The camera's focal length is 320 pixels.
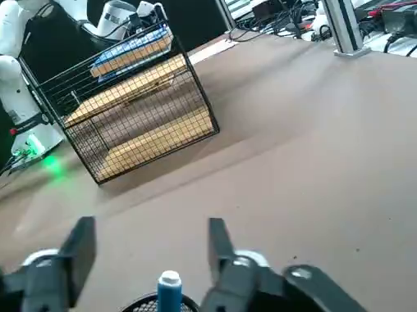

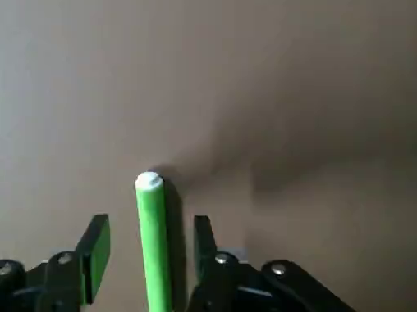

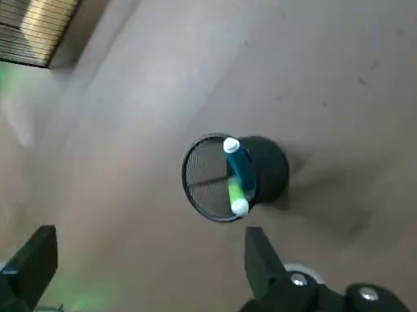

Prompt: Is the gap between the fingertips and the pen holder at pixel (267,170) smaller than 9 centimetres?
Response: no

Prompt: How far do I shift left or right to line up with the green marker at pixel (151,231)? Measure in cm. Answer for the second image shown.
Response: left by 0.2 centimetres

